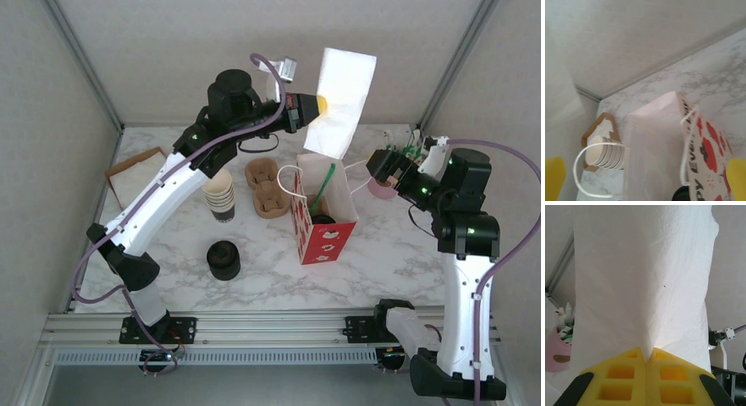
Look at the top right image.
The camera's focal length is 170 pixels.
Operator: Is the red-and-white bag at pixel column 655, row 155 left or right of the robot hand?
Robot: The red-and-white bag at pixel column 655, row 155? right.
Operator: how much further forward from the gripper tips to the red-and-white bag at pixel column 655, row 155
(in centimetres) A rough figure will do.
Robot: Estimated 20 cm.
